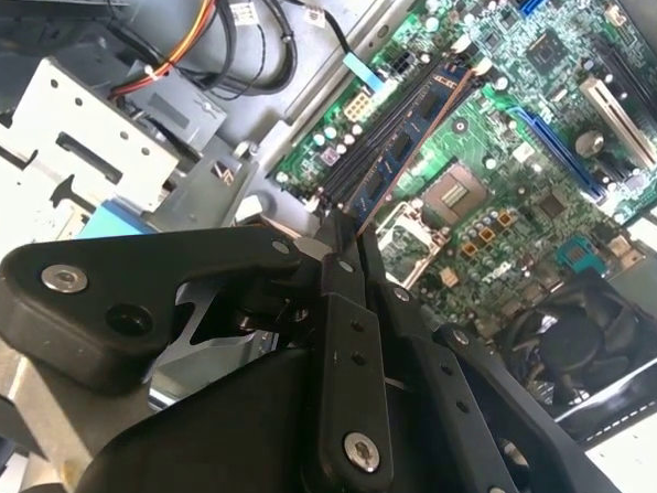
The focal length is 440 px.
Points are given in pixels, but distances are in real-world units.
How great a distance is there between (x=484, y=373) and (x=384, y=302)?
0.03 m

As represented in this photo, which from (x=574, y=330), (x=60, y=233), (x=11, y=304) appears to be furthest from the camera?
(x=574, y=330)

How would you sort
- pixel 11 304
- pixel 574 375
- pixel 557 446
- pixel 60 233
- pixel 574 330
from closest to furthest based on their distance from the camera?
pixel 11 304
pixel 557 446
pixel 60 233
pixel 574 375
pixel 574 330

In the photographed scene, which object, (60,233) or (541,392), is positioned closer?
(60,233)

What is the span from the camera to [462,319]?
15.89 inches

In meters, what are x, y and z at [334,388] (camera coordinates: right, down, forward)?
(0.001, 0.023, 0.071)

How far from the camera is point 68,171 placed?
7.40 inches

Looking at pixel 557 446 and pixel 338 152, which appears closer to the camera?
pixel 557 446

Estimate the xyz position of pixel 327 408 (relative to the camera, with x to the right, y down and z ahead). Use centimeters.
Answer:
(0.0, 2.5, 6.6)

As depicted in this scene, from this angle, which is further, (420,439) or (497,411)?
(497,411)

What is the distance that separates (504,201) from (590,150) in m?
0.07

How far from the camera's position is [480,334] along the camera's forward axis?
0.38 metres

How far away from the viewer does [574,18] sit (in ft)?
0.94

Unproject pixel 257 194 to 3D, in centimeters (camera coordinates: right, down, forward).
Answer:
(-5.8, -4.3, 36.0)

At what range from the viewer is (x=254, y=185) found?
0.36 metres

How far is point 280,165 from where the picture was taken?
33.7 centimetres

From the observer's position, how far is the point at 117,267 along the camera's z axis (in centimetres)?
7.7

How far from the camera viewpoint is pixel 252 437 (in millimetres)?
65

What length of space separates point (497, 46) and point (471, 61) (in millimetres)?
25

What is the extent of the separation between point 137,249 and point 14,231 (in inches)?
6.32

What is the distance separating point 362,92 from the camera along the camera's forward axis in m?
0.30

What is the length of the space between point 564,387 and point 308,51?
28.7cm

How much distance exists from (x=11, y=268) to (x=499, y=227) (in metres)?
0.35
